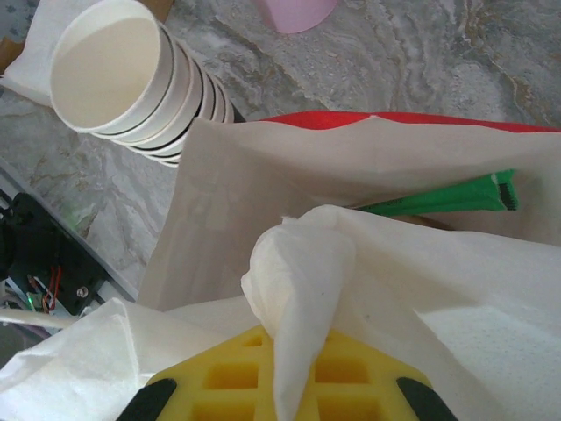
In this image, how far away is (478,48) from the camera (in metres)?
0.33

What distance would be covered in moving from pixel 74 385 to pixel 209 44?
1.411 feet

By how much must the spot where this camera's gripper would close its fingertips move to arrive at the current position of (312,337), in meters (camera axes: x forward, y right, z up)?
(-0.029, 0.005, 0.012)

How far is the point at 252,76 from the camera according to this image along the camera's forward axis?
0.41 meters

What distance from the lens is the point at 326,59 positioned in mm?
380

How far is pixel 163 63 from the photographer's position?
202 mm

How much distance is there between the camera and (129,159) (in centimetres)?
44.6

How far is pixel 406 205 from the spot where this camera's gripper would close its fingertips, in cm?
6.9

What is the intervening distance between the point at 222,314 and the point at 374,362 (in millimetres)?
44

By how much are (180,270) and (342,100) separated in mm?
301

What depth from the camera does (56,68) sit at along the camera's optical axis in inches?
8.89

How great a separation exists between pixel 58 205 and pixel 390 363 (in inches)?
20.74

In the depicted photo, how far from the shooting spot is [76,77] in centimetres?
23.6

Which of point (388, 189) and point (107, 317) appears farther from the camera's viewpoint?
point (388, 189)

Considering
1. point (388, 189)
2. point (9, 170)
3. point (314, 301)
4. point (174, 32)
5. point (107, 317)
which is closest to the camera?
point (314, 301)

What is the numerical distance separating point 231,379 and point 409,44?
380 millimetres

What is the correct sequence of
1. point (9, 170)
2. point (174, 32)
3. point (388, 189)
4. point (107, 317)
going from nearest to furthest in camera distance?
point (107, 317) < point (388, 189) < point (174, 32) < point (9, 170)

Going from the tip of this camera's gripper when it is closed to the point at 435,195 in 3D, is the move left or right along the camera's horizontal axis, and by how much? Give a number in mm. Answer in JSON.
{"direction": "right", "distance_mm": 52}

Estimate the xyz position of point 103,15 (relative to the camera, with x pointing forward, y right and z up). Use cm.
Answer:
(22.6, -11.9, 13.1)

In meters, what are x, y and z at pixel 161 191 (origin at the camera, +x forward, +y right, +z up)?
(0.425, -0.149, 0.024)

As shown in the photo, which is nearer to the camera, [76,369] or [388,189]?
[76,369]

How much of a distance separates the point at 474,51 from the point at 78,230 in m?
0.51

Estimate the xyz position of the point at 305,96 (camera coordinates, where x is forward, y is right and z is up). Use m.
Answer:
(0.383, 0.027, 0.129)

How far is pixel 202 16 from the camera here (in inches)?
17.28

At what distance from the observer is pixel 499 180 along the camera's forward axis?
3.96 inches

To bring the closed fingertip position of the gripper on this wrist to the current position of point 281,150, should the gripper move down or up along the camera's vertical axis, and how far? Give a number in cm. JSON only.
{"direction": "up", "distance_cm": 5.6}
